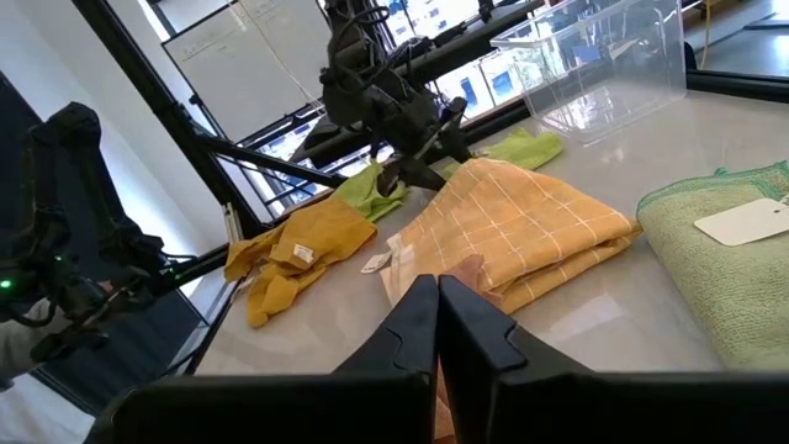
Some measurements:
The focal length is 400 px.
Report the distance the cloth located at <730, 278> lies ahead of the fingertips along the gripper's heading. Report lengths in inches. No need to be exact. Don't use digits.

Four inches

Sideways adjustment for the cloth located at <730, 278>? Report lengths in inches. No need to be exact. Don't use digits.

Right: seven inches

What's the distance between the gripper's fingertips and the small white tag located at <755, 221>? Report lengths in inches. No need to be exact. Don't use digits.

Eleven inches

Camera view: the yellow towel located at <508, 215> left or right of the gripper?

Right

